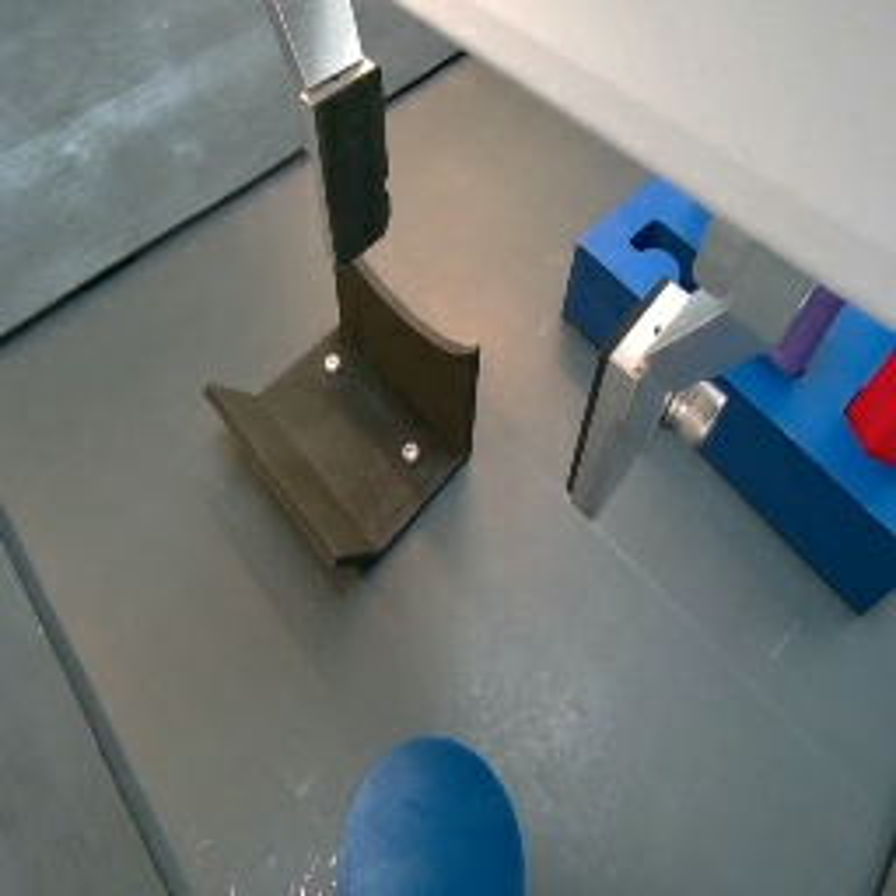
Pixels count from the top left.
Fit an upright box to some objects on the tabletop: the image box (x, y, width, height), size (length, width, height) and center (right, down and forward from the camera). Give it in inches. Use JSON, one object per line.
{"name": "black plastic bracket", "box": [206, 262, 274, 305], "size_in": [4.7, 4.2, 2.4], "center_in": [-2.5, -0.6, 12.6]}

